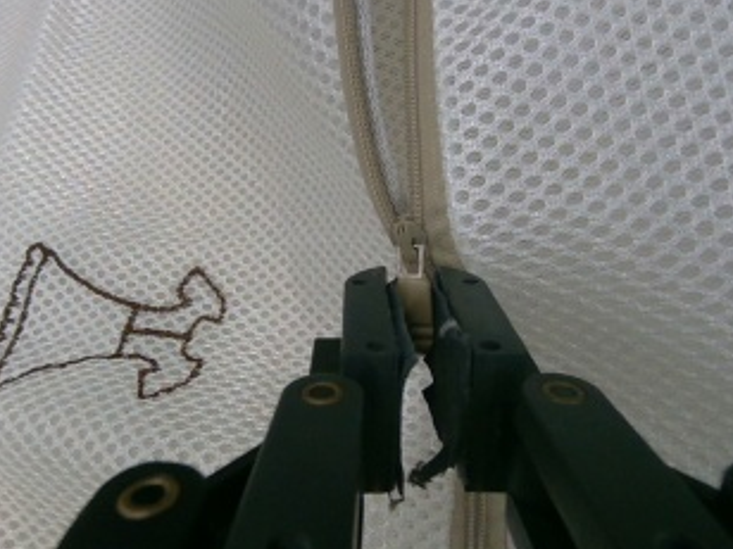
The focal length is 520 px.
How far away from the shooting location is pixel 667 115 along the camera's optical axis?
9.3cm

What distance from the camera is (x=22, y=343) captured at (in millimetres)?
170

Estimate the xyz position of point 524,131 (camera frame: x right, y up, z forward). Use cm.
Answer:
(3.1, 2.8, 9.9)

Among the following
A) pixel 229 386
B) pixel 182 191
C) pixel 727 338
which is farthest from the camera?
pixel 182 191

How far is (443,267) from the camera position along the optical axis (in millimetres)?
100

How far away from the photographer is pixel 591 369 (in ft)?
0.345

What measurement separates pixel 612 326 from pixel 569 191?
0.090 ft

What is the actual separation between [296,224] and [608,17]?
9.8cm

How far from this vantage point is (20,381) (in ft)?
0.537

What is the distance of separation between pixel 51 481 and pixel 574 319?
0.495 ft

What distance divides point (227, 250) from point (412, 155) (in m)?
0.091

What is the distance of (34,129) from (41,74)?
0.028m

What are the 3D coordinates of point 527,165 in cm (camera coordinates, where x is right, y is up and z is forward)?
(3.1, 2.1, 9.9)

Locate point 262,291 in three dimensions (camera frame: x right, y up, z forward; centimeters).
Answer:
(-3.3, -0.5, 16.5)

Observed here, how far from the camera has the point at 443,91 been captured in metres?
0.102

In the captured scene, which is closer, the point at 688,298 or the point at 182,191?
the point at 688,298

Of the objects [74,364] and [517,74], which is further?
[74,364]

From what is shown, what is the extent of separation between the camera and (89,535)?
4.8 centimetres

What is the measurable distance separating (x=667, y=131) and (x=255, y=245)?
121mm

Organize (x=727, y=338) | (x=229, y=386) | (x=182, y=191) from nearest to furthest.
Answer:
(x=727, y=338) → (x=229, y=386) → (x=182, y=191)

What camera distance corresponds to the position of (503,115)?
0.100 meters

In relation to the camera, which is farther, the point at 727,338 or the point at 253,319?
the point at 253,319

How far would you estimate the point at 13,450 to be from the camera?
0.507 ft
